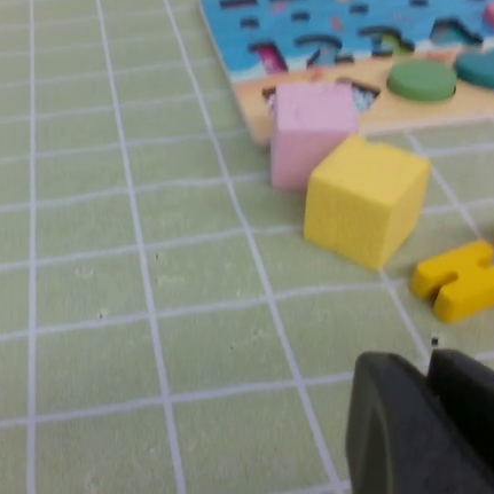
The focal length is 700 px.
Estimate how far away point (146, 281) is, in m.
0.30
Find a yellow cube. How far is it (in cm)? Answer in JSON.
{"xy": [365, 200], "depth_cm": 27.9}
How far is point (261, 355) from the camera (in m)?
0.27
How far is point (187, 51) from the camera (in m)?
0.46
